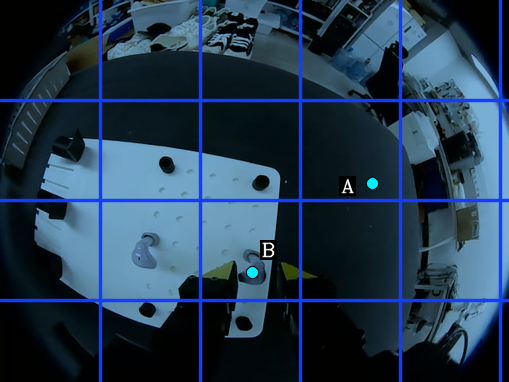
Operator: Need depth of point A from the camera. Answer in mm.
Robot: 211
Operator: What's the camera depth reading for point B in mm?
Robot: 97
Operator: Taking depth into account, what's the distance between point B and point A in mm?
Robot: 222
